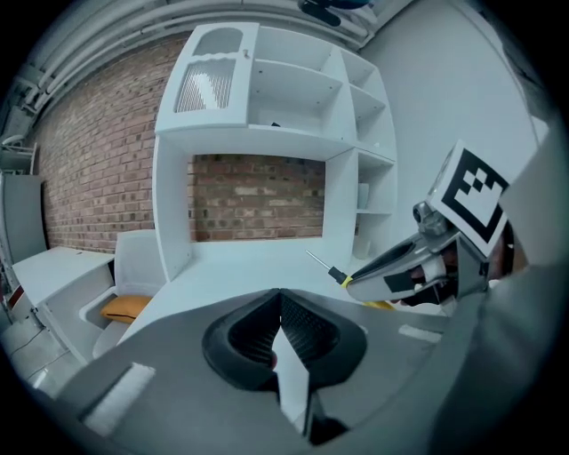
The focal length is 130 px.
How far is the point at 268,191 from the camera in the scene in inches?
28.56

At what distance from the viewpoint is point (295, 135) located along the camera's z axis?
16.10 inches

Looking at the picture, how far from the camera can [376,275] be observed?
0.360ft

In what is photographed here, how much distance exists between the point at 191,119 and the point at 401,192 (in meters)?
1.168

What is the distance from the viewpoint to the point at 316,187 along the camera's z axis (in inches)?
30.97

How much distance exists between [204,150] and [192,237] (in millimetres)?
459

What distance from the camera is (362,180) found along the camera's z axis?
749mm

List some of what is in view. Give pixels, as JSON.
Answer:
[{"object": "screwdriver", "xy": [331, 269]}]

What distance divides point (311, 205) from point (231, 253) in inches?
20.78

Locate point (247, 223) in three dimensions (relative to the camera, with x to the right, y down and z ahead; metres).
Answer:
(-0.189, -0.009, 0.728)

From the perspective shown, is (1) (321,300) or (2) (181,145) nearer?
(1) (321,300)

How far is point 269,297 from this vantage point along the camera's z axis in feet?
0.305

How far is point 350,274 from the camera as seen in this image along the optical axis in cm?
49.1

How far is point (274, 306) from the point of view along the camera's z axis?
0.095 meters

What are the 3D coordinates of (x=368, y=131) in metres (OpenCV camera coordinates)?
(0.521, -0.562, 0.632)

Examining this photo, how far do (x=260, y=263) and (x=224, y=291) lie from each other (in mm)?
232

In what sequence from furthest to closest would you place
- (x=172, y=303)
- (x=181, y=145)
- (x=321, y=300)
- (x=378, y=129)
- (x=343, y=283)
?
(x=378, y=129)
(x=181, y=145)
(x=172, y=303)
(x=343, y=283)
(x=321, y=300)

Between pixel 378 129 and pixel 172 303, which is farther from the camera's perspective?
pixel 378 129
